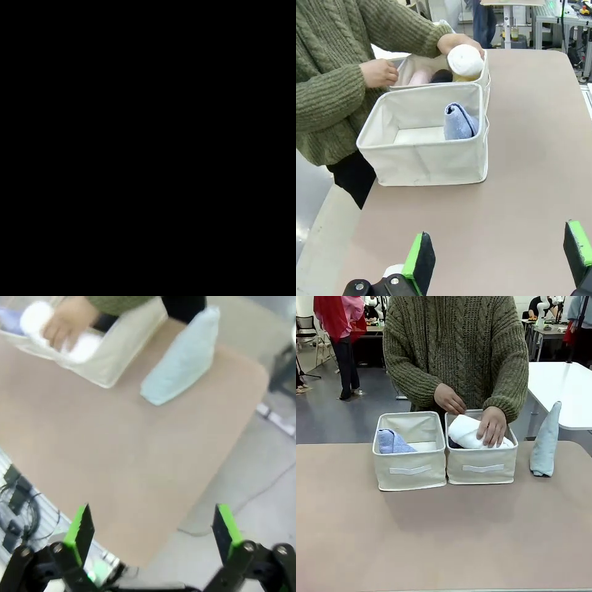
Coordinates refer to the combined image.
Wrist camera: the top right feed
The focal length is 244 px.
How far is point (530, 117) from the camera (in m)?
0.712
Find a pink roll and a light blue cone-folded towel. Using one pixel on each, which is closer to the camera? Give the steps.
Pink roll: pixel (420, 77), depth: about 78.2 cm
Light blue cone-folded towel: pixel (460, 120), depth: about 48.0 cm
Compare the depths: 48.0 < 78.2
Closer: light blue cone-folded towel
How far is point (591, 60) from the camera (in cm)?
234.2
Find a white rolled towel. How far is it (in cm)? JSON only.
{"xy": [465, 61], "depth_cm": 63.5}
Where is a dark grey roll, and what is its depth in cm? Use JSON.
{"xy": [439, 74], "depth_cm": 79.0}
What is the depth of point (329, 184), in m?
1.817
